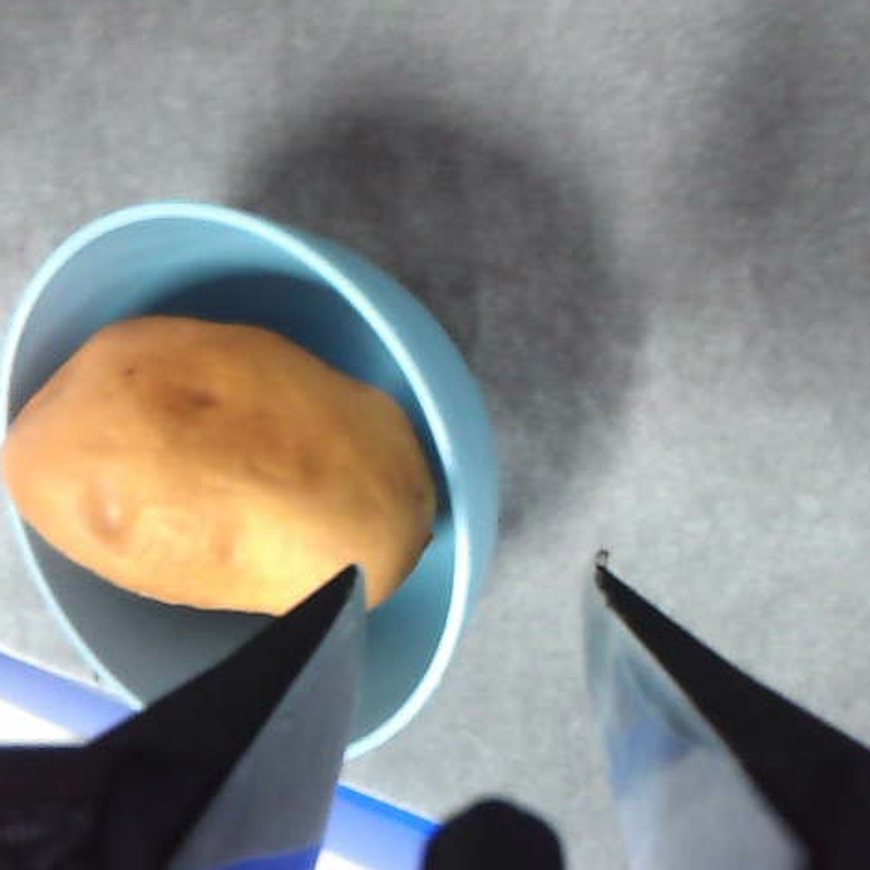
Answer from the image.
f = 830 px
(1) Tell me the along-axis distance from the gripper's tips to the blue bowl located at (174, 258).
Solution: Roughly 7.3 cm.
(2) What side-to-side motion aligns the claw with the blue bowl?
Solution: Left by 6.9 cm.
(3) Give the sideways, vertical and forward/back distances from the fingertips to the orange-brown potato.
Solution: Left by 5.5 cm, then up by 0.6 cm, then forward by 3.4 cm.
